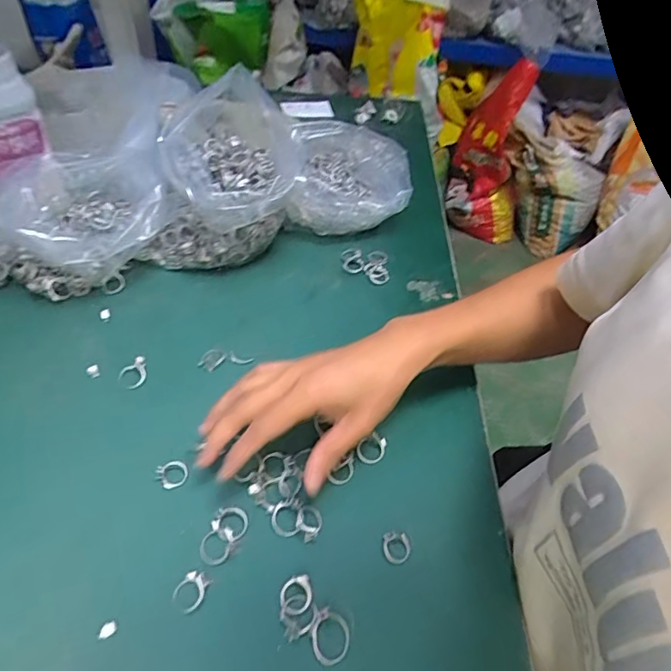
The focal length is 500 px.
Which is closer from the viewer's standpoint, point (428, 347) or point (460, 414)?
point (428, 347)

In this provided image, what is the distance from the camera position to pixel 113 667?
0.277 m

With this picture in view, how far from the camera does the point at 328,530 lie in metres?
0.339

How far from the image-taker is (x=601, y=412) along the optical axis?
0.792 ft

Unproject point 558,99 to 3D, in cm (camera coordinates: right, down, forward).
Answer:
(84.4, -89.2, 190.7)

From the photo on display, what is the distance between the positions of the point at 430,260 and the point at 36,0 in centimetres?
194.6

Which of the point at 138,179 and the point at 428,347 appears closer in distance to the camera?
the point at 428,347

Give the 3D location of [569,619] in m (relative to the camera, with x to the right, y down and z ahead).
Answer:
(0.119, 0.145, 0.256)

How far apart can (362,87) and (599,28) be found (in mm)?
802

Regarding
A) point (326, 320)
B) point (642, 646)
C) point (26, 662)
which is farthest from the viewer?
point (326, 320)

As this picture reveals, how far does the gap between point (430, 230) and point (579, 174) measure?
4.724 feet

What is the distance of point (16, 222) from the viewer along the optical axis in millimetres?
426

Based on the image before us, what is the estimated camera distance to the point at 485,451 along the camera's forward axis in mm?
389

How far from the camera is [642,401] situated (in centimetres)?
22.6

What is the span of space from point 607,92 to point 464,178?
67.7 cm

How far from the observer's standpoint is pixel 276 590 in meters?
0.311

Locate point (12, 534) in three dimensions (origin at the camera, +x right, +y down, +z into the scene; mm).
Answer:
(-209, 129, 325)

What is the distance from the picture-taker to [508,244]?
6.171 feet

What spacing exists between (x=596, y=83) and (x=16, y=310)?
7.042 ft

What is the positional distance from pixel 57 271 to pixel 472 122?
1587 mm

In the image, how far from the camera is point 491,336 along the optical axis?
0.373 meters

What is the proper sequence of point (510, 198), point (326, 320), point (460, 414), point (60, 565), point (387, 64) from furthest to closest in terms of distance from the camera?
point (510, 198) > point (387, 64) > point (326, 320) > point (460, 414) > point (60, 565)

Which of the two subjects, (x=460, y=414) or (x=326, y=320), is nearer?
(x=460, y=414)
